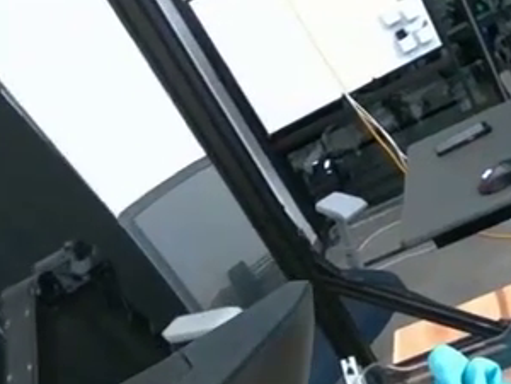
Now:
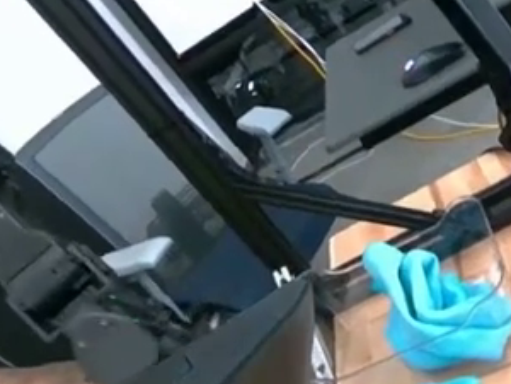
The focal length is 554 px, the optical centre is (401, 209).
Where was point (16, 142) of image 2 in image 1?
[120, 205]
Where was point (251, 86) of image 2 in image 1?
[327, 164]
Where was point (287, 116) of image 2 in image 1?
[363, 204]
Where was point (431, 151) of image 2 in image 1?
[498, 250]
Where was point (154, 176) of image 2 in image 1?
[236, 249]
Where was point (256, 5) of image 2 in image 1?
[345, 97]
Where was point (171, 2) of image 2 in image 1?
[269, 88]
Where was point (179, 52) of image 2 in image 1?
[270, 132]
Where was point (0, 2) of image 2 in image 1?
[126, 78]
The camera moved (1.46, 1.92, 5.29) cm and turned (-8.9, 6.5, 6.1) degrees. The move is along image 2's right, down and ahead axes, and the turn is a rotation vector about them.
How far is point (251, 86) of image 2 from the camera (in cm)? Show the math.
In image 1: (327, 164)
Lens distortion: small
Without the rotation = (327, 164) rotated by (8.9, -6.5, -6.1) degrees = (250, 86)
Parallax in x = 250 − 251 = -1 px, too small to triangulate
Depth by eye ≈ 355.9 cm
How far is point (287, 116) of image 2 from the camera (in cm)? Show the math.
In image 1: (363, 204)
Lens distortion: small
Without the rotation = (363, 204) rotated by (8.9, -6.5, -6.1) degrees = (293, 124)
Parallax in y = 124 − 116 = 8 px, too small to triangulate
Depth by eye ≈ 179.3 cm
